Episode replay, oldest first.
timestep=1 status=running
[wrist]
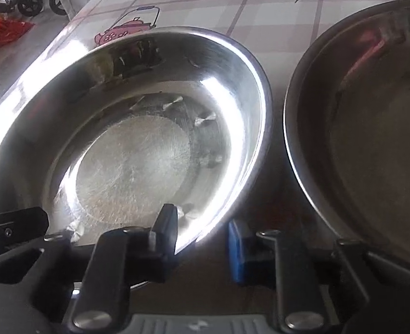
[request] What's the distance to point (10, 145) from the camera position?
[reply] about 20.5 centimetres
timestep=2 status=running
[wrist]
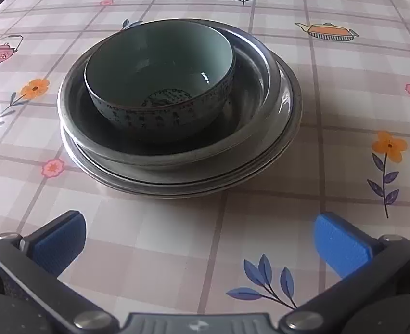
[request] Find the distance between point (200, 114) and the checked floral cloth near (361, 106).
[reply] about 17.4 centimetres
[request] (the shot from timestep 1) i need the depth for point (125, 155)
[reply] about 21.0 centimetres
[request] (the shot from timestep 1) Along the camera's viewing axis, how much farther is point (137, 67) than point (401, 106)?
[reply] about 3.9 centimetres
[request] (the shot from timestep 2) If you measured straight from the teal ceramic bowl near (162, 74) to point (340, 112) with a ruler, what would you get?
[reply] about 16.7 centimetres
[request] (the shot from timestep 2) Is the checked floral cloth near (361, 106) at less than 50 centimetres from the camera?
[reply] yes
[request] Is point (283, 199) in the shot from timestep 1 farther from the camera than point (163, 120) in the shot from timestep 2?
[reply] no
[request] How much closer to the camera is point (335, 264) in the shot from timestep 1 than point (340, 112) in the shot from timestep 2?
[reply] 23.2 centimetres
